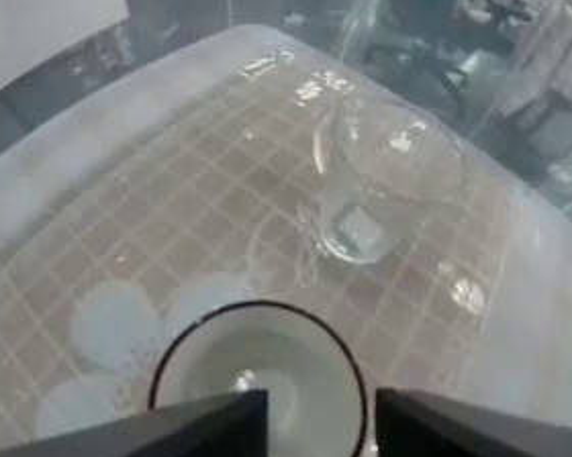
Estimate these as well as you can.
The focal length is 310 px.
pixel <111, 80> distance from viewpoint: 0.312 m
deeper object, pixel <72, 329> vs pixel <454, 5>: Pixel <454, 5>
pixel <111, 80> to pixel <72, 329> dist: 0.272 m
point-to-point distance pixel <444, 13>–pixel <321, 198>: 0.222 m
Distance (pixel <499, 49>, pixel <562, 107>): 0.084 m
